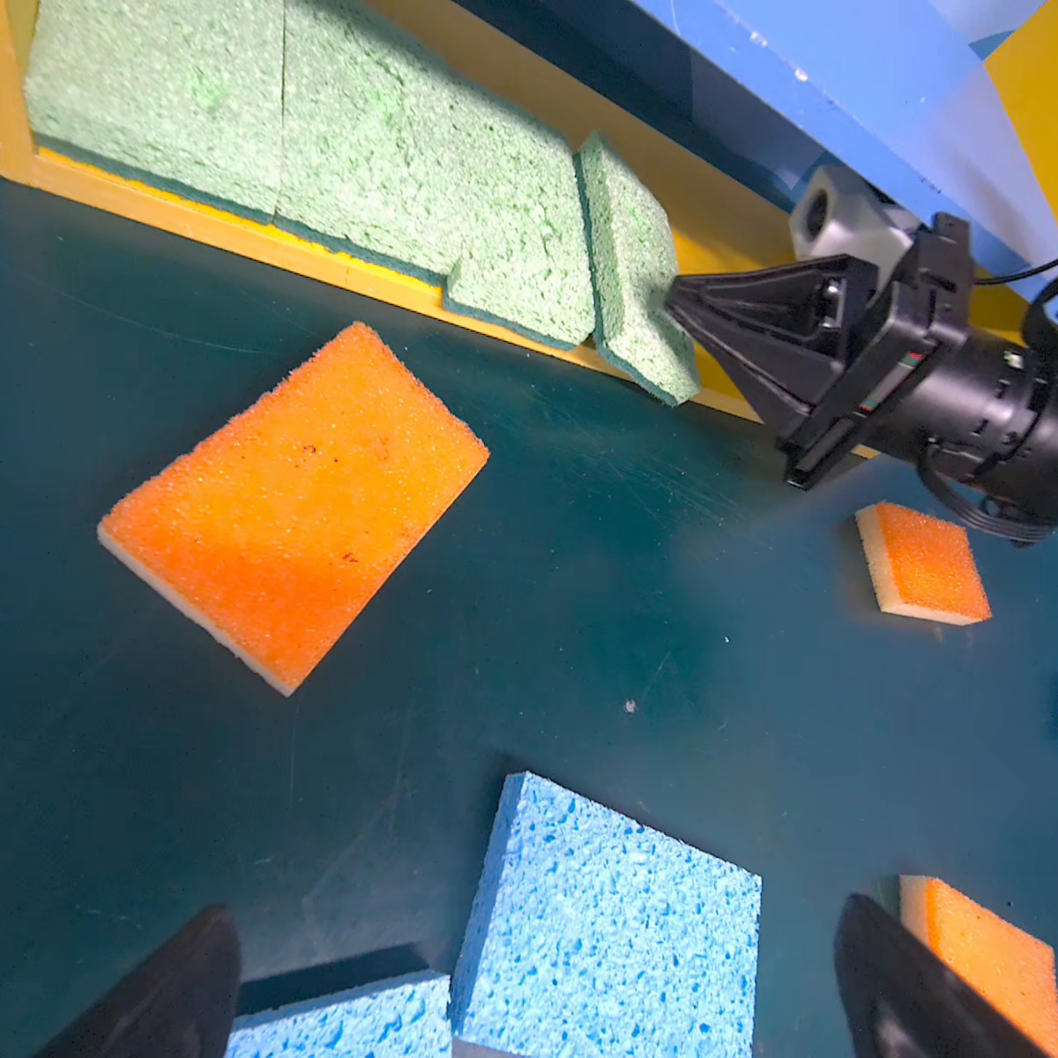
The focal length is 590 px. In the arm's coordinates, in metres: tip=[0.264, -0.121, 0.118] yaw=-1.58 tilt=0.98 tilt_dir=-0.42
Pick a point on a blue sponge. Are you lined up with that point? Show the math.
Blue sponge: at (616, 923)
Going straight down, the gripper lands at: (347, 883)
Offset right in the image ≈ 0.091 m
Offset up in the image ≈ -0.015 m
Image right, in the arm's axes = (cos(yaw), sin(yaw)) = (cos(-1.58), sin(-1.58)) = (-0.009, -1.000)
Image up, in the arm's axes = (-sin(yaw), cos(yaw)) = (1.000, -0.009)
Move = offset right × image right + offset up × image up = 0.091 × (-0.009, -1.000) + (-0.015) × (1.000, -0.009) = (-0.016, -0.091) m
New position = tip + move = (0.264, -0.121) + (-0.016, -0.091) = (0.248, -0.212) m
Distance to move = √((-0.016)² + (-0.091)²) = 0.092 m
Lined up (within 0.02 m)? 0.092 ≥ 0.02, so no
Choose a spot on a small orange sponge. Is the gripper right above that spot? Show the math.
Small orange sponge: at (270, 531)
Going straight down, the gripper lands at: (347, 883)
Offset right in the image ≈ -0.040 m
Offset up in the image ≈ 0.092 m
Image right, in the arm's axes = (cos(yaw), sin(yaw)) = (cos(-1.58), sin(-1.58)) = (-0.009, -1.000)
Image up, in the arm's axes = (-sin(yaw), cos(yaw)) = (1.000, -0.009)
Move = offset right × image right + offset up × image up = -0.040 × (-0.009, -1.000) + 0.092 × (1.000, -0.009) = (0.092, 0.039) m
New position = tip + move = (0.264, -0.121) + (0.092, 0.039) = (0.356, -0.082) m
Distance to move = √(0.092² + 0.039²) = 0.100 m
Lined up (within 0.02 m)? 0.100 ≥ 0.02, so no
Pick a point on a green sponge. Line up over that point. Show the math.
Green sponge: at (646, 343)
Going straight down, the gripper lands at: (347, 883)
Offset right in the image ≈ 0.102 m
Offset up in the image ≈ 0.208 m
Image right, in the arm's axes = (cos(yaw), sin(yaw)) = (cos(-1.58), sin(-1.58)) = (-0.009, -1.000)
Image up, in the arm's axes = (-sin(yaw), cos(yaw)) = (1.000, -0.009)
Move = offset right × image right + offset up × image up = 0.102 × (-0.009, -1.000) + 0.208 × (1.000, -0.009) = (0.207, -0.104) m
New position = tip + move = (0.264, -0.121) + (0.207, -0.104) = (0.471, -0.225) m
Distance to move = √(0.207² + (-0.104)²) = 0.232 m
Lined up before moving (within 0.02 m)? 0.232 ≥ 0.02, so no
